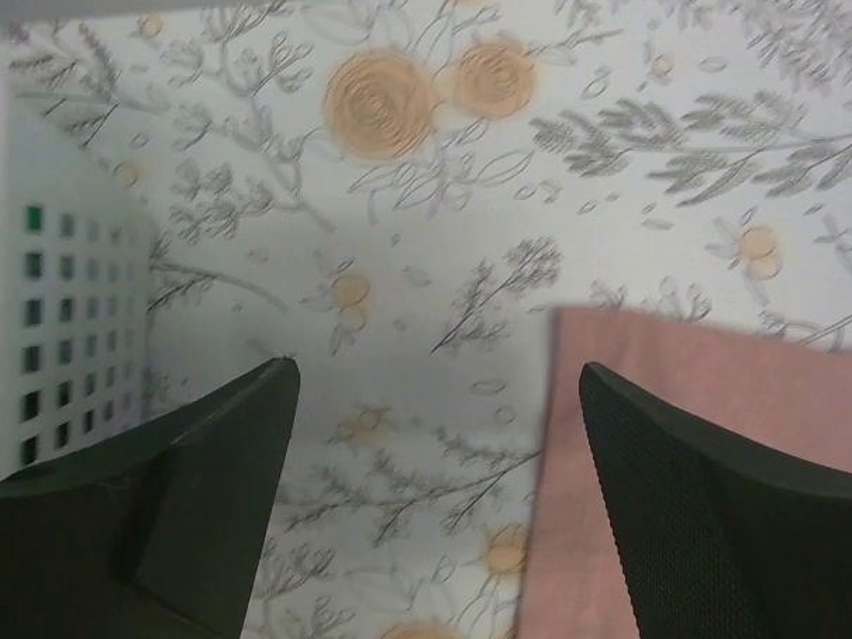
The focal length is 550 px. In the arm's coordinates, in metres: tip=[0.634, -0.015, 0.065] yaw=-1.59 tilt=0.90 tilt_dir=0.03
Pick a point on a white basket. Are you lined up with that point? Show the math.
White basket: pixel (73, 234)
Going straight down, the gripper lands at: (443, 361)
Error right in the picture ≈ -0.090 m
Error up in the picture ≈ 0.035 m
Picture right, in the arm's axes = (cos(yaw), sin(yaw)) = (cos(-1.59), sin(-1.59)) = (-0.019, -1.000)
Picture up, in the arm's axes = (-sin(yaw), cos(yaw)) = (1.000, -0.019)
Move = error right × picture right + error up × picture up = -0.090 × (-0.019, -1.000) + 0.035 × (1.000, -0.019) = (0.037, 0.089) m
Goal = tip + move = (0.634, -0.015) + (0.037, 0.089) = (0.671, 0.074) m
Distance to move = √(0.037² + 0.089²) = 0.096 m
Lined up (within 0.02 m)? 0.096 ≥ 0.02, so no
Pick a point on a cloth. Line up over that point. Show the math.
Cloth: pixel (824, 407)
Going straight down, the gripper lands at: (443, 361)
Error right in the picture ≈ 0.126 m
Error up in the picture ≈ -0.015 m
Picture right, in the arm's axes = (cos(yaw), sin(yaw)) = (cos(-1.59), sin(-1.59)) = (-0.019, -1.000)
Picture up, in the arm's axes = (-sin(yaw), cos(yaw)) = (1.000, -0.019)
Move = error right × picture right + error up × picture up = 0.126 × (-0.019, -1.000) + (-0.015) × (1.000, -0.019) = (-0.017, -0.126) m
Goal = tip + move = (0.634, -0.015) + (-0.017, -0.126) = (0.617, -0.141) m
Distance to move = √((-0.017)² + (-0.126)²) = 0.127 m
Lined up to begin with (within 0.02 m)? 0.127 ≥ 0.02, so no
